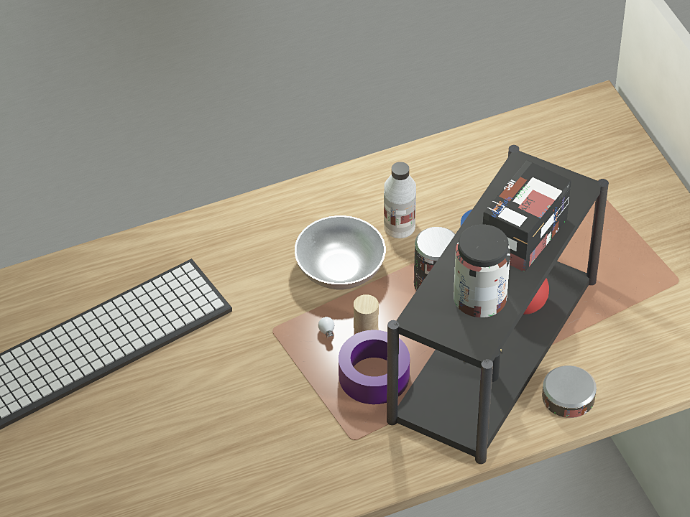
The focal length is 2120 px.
**Kindly provide the distance between the can @ (568, 391) and the box @ (530, 211).**
around 0.33m

**Kindly provide the distance between the keyboard @ (106, 339) and the jar @ (481, 271).**
around 0.70m

**Kindly provide the distance between the point at (499, 354) and the point at (402, 339).**
around 0.20m

**Kindly provide the distance between the point at (587, 8) and the point at (507, 438).**
around 2.26m

**Kindly provide the distance between the point at (139, 323) and the point at (166, 335).**
around 0.05m

**depth from camera for the box @ (530, 211)**
around 3.21m

**Checking: how far is the point at (587, 8) from my camera right now?**
around 5.38m

**What's the distance from my viewpoint to the jar @ (481, 271)?**
around 3.10m

